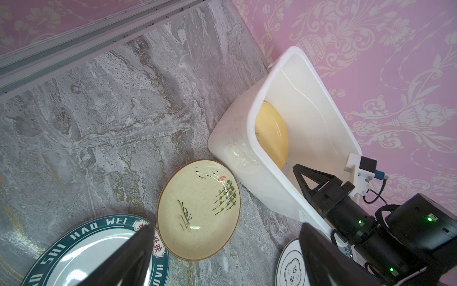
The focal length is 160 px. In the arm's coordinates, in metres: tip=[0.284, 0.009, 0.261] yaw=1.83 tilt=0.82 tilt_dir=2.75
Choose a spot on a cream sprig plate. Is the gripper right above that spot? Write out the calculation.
Cream sprig plate: pixel (197, 212)
Spot straight below the gripper: (151, 188)
Error right in the image ≈ 0.091 m
Error up in the image ≈ -0.051 m
Image right, in the arm's axes = (cos(yaw), sin(yaw)) = (cos(1.83), sin(1.83)) = (-0.256, 0.967)
Image up, in the arm's axes = (-sin(yaw), cos(yaw)) = (-0.967, -0.256)
Move = error right * image right + error up * image up = 0.091 * (-0.256, 0.967) + (-0.051) * (-0.967, -0.256) = (0.026, 0.101) m
Goal = tip + move = (0.284, 0.009) + (0.026, 0.101) = (0.310, 0.110) m
Distance to move = sqrt(0.026^2 + 0.101^2) = 0.104 m
Lined up (within 0.02 m)? 0.104 >= 0.02, so no
